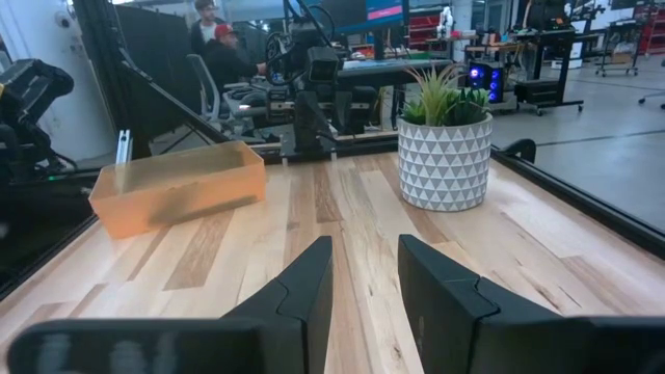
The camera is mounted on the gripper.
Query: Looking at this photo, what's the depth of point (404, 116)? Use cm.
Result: approx. 49.7 cm
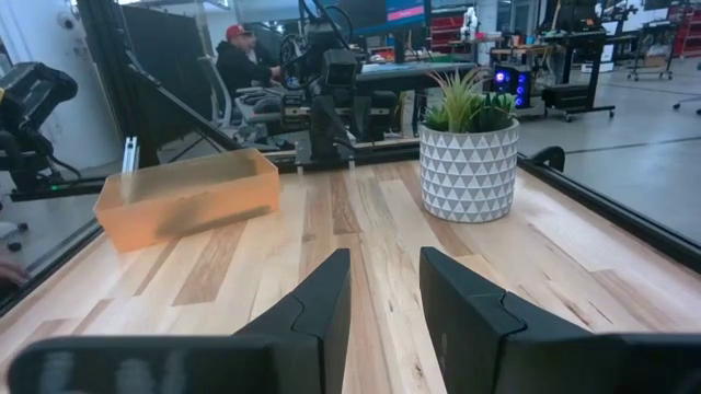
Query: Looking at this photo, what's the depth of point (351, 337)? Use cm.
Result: approx. 30.9 cm
